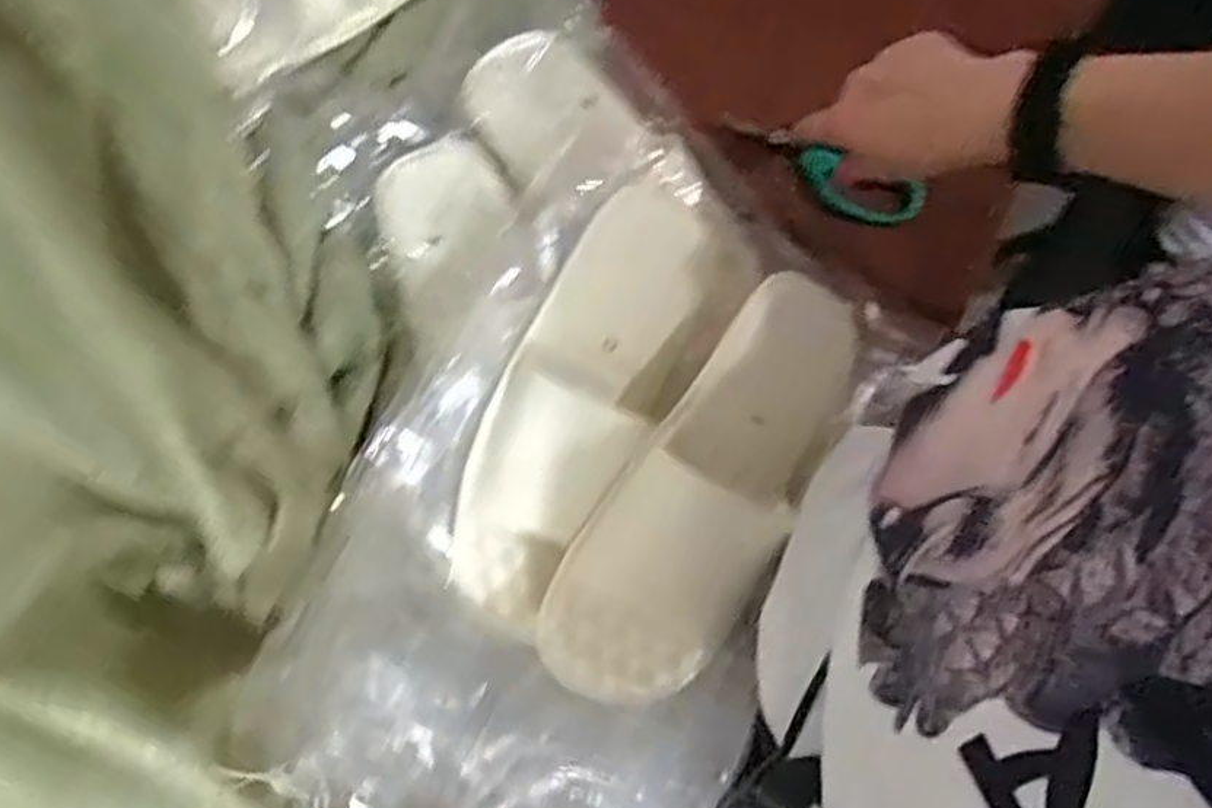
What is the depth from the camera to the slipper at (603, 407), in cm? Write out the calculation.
Opposite edges: (700, 208), (456, 586)
Real span across the line of sight ≈ 26.8 cm
Span in pixels = sqrt((700 - 456)^2 + (586 - 208)^2) = 450 px
Focal length ≈ 940 px
Distance = focal length * real span / span in pixels = 940 * 26.8 / 450 = 56.0 cm
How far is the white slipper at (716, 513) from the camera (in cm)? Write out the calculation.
Opposite edges: (847, 304), (575, 693)
Real span across the line of sight ≈ 27.3 cm
Span in pixels = sqrt((847 - 575)^2 + (693 - 304)^2) = 475 px
Distance = focal length * real span / span in pixels = 940 * 27.3 / 475 = 54.0 cm
